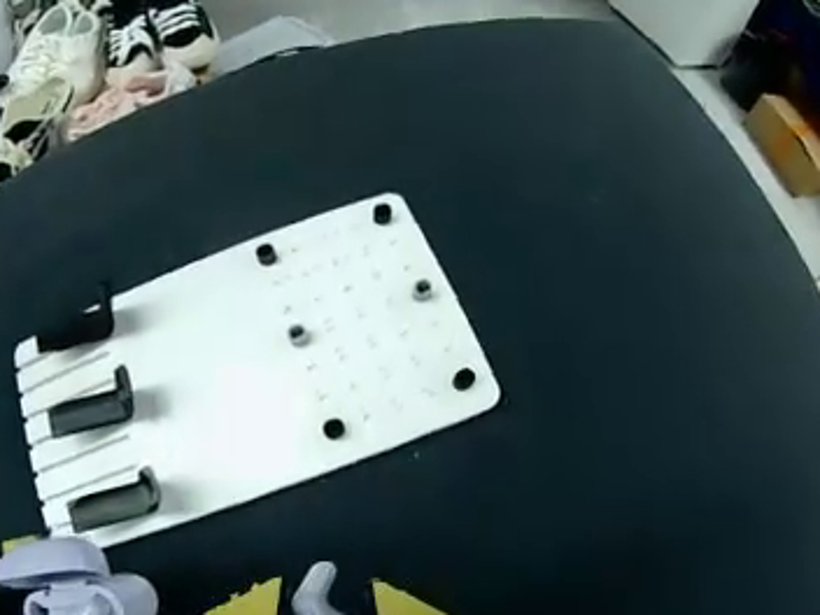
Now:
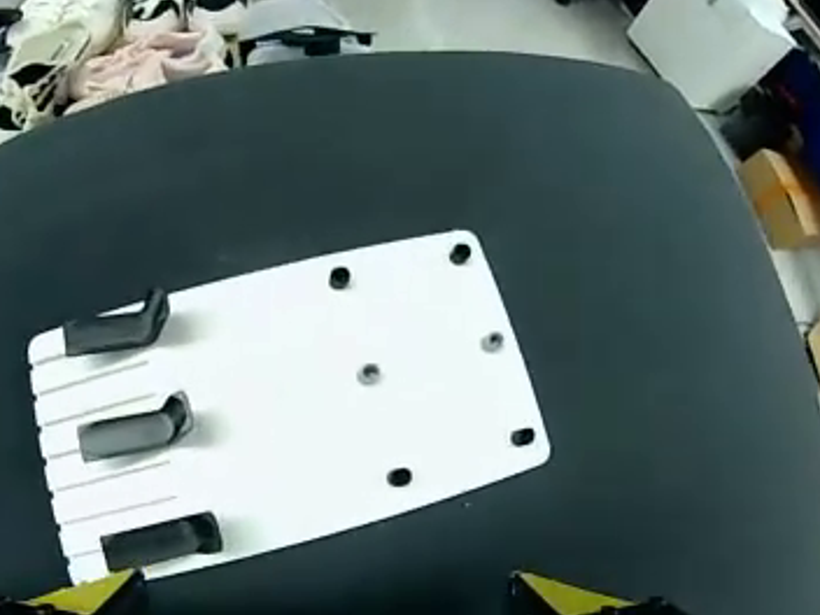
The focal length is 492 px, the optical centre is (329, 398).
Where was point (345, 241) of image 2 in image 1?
[279, 221]
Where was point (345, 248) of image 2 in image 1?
[277, 227]
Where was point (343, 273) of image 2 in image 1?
[268, 249]
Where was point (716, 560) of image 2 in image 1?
[724, 500]
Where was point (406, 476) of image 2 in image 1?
[339, 427]
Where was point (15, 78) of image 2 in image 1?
[8, 136]
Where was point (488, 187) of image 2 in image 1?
[418, 149]
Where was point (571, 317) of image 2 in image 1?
[512, 259]
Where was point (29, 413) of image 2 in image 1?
[16, 408]
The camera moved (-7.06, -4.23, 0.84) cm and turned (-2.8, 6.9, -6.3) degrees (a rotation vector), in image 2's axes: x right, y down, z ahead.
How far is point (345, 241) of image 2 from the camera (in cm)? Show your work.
Same point in image 1: (279, 221)
Lens distortion: too large to triangulate
Estimated depth ≈ 30.6 cm
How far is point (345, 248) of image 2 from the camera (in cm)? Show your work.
Same point in image 1: (277, 227)
Lens distortion: too large to triangulate
Estimated depth ≈ 30.5 cm
